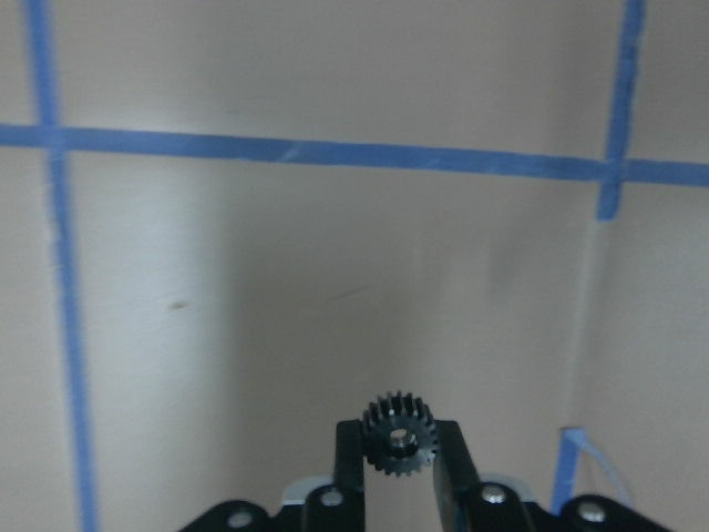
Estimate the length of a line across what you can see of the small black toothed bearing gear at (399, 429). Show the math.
Real span ≈ 2.3 cm
Edge pixels: (396, 394), (404, 472)
Span in pixels = √((404 − 396)² + (472 − 394)²) = 78 px
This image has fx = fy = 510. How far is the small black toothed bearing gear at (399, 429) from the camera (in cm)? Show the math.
Depth = focal length × real span ÷ span in pixels = 510 × 2.3 ÷ 78 = 15.0 cm
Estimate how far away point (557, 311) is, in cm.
25.8
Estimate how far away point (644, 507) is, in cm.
28.3
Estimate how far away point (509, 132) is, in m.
0.238
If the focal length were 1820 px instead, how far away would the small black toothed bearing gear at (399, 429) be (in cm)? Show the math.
Depth = focal length × real span ÷ span in pixels = 1820 × 2.3 ÷ 78 = 53.7 cm
